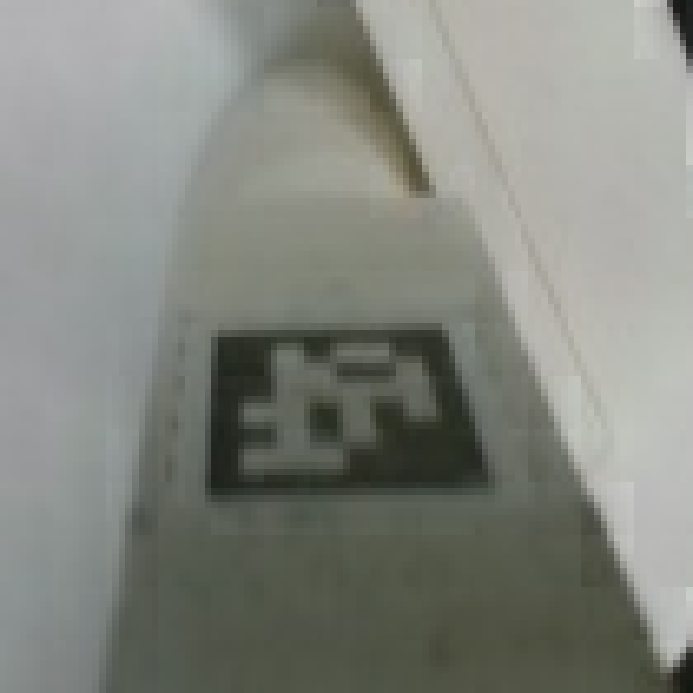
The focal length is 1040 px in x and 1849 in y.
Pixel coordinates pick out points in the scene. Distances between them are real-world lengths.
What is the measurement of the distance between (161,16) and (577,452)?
0.208ft

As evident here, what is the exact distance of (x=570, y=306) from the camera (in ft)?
0.420

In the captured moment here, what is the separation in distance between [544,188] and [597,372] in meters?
0.015

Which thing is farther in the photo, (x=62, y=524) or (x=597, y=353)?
(x=62, y=524)

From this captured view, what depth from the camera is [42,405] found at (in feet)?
0.491

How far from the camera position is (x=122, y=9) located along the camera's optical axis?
0.140 m

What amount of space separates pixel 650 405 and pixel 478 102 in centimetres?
3.2

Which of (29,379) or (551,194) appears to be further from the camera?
(29,379)

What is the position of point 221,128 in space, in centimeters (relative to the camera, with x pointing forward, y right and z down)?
(14.2, -1.7, -1.7)

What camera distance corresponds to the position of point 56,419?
0.150 metres

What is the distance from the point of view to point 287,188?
0.120 m

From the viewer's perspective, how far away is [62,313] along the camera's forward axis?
14.7cm

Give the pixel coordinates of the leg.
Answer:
(346, 630)

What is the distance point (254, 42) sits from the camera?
143 mm

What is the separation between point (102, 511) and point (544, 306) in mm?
68

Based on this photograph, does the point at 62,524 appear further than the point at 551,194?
Yes

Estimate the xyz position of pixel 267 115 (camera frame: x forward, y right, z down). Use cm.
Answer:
(13.4, -1.0, -1.7)

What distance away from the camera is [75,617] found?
157mm
